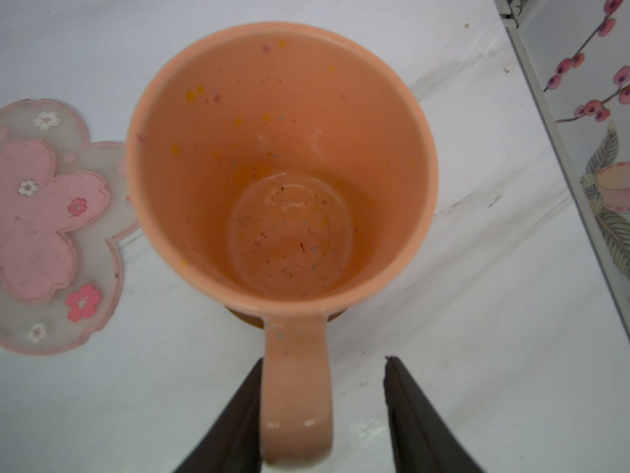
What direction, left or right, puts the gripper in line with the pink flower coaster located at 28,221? left
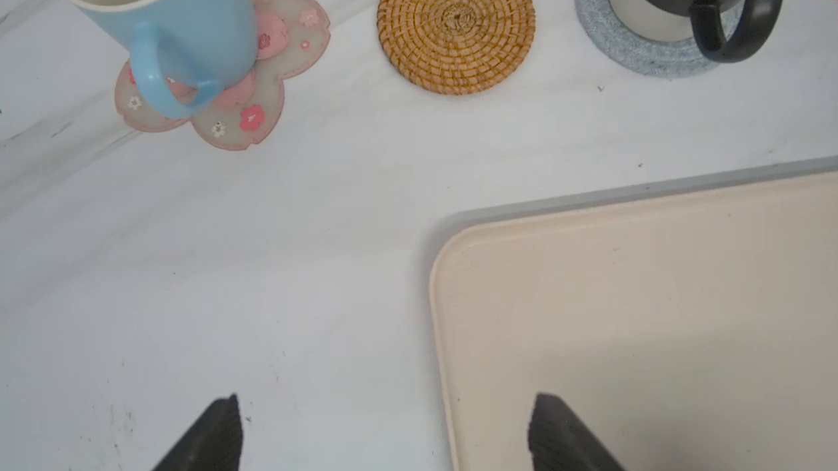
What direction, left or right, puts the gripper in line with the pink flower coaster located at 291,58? left
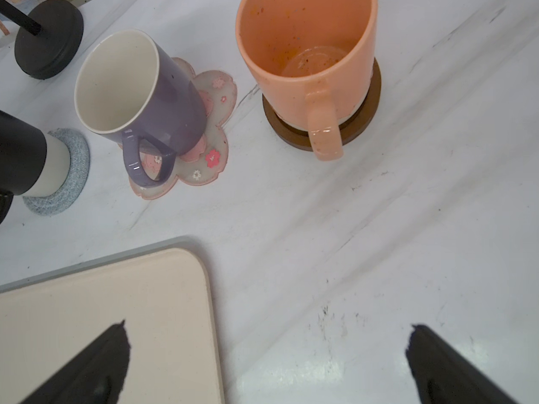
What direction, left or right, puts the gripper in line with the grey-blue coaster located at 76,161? left
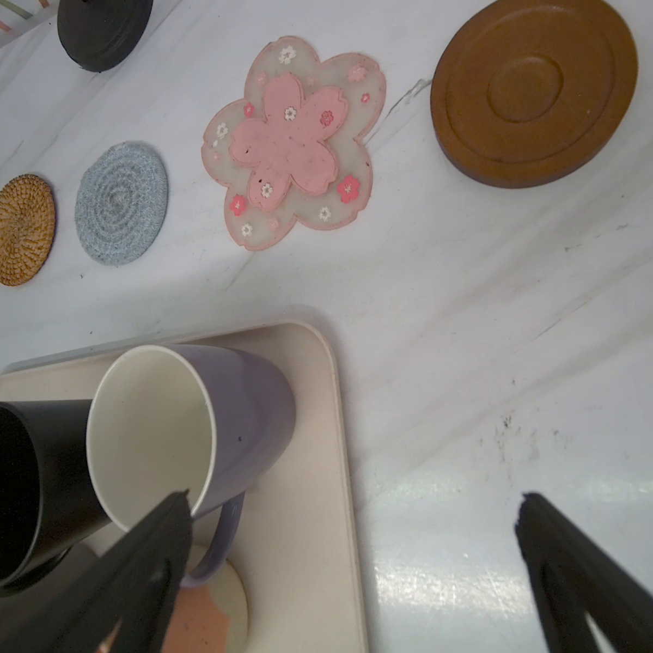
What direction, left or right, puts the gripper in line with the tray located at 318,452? left
